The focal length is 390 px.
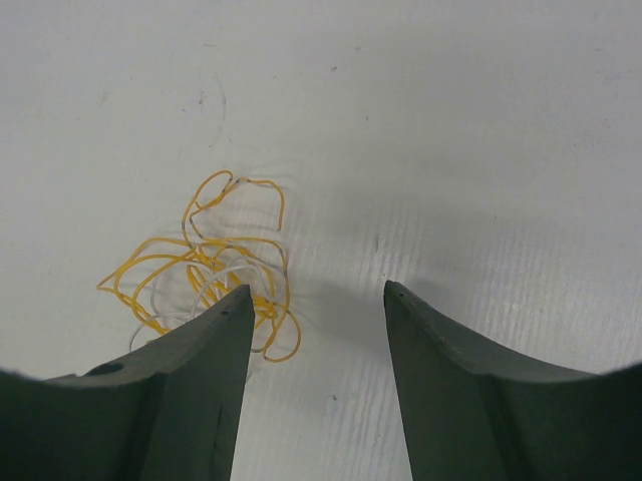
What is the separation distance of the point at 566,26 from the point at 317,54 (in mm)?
125

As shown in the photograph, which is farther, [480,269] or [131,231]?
[131,231]

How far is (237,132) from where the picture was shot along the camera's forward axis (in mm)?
232

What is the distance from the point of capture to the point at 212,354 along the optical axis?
9.3 centimetres

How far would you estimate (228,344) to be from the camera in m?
0.109

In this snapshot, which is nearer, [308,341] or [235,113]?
[308,341]

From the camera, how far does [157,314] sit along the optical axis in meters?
0.236

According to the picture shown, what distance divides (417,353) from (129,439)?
69mm

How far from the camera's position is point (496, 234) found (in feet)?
0.611

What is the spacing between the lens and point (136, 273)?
0.802 ft

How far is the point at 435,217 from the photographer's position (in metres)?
0.195

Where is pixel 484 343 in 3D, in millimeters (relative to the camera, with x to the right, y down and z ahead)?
(36, 22, 88)

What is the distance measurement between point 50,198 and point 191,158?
11.5 centimetres

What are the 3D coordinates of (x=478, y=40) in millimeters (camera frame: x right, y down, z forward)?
(79, -104, 197)

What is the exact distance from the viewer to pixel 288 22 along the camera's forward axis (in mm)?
229

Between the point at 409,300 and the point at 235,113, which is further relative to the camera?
the point at 235,113

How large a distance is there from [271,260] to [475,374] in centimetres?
16.3

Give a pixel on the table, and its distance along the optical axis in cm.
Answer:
(450,120), 19.7 cm
